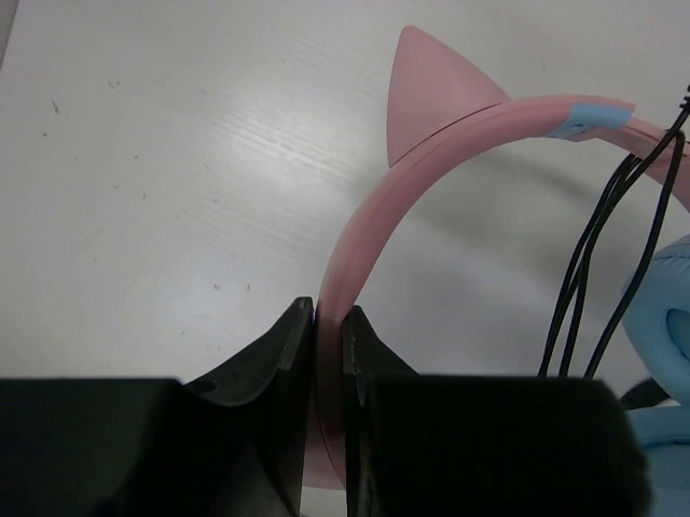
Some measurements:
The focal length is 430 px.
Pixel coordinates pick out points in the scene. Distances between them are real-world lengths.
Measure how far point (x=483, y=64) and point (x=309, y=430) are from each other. about 278 millimetres
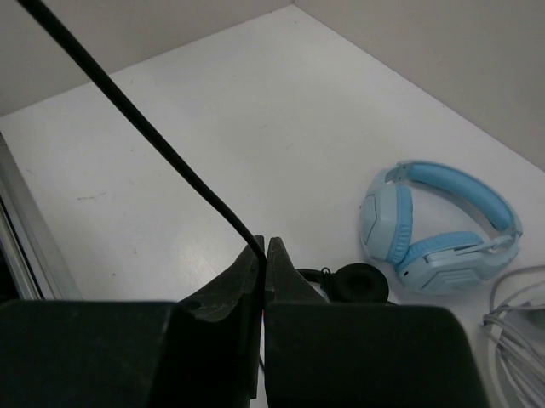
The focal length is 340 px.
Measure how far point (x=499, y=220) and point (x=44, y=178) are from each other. about 684 millimetres
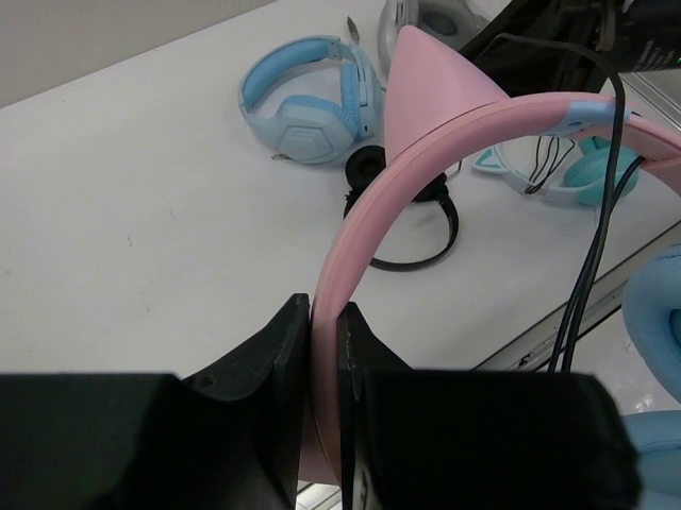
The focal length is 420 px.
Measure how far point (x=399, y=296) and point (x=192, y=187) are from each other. about 324 millimetres
